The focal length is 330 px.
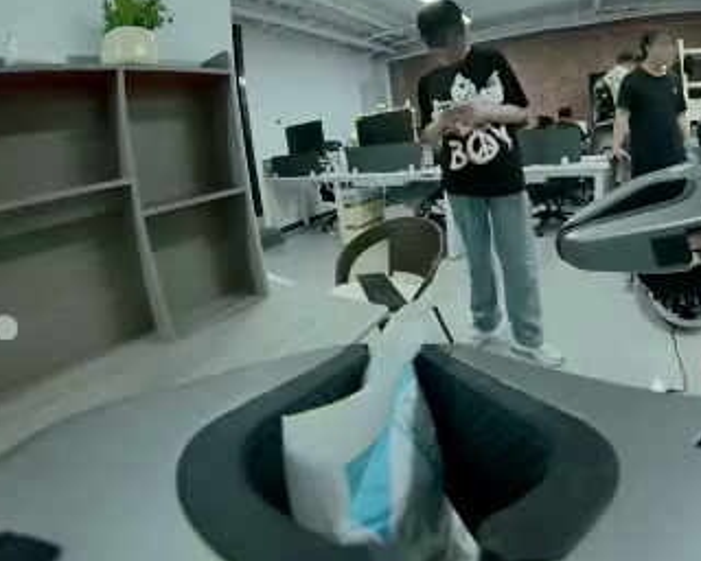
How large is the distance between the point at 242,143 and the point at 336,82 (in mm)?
4665

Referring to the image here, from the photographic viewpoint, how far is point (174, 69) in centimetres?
54.1

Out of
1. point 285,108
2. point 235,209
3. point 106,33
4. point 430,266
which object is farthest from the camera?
point 285,108

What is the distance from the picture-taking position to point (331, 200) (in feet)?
13.874

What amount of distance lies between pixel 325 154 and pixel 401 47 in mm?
2937

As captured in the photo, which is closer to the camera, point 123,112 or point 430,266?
point 123,112

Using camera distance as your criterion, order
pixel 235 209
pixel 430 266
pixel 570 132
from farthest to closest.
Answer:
pixel 570 132 → pixel 430 266 → pixel 235 209

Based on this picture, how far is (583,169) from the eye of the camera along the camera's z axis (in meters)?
1.763

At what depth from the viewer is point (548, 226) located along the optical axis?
3.036 metres

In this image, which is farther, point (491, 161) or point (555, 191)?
point (555, 191)

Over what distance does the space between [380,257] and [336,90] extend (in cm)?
401.3

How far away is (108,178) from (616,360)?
6.333ft

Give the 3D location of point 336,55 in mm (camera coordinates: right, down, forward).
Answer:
(-325, -3480, 4400)

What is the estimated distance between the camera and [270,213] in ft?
13.772

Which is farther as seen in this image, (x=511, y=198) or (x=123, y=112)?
(x=511, y=198)

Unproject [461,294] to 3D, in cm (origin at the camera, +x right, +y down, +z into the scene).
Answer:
(75.0, 11.9, 223.0)

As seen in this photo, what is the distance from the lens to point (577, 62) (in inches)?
133.24

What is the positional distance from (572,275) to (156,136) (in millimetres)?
2468

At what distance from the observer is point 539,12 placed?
3.257 meters

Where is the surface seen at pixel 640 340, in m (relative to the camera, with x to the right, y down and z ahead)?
(1.387, 0.395, 1.313)

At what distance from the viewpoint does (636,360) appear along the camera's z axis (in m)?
1.227

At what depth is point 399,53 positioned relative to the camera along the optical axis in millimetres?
4562

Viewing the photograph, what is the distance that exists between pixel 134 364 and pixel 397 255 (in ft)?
4.067
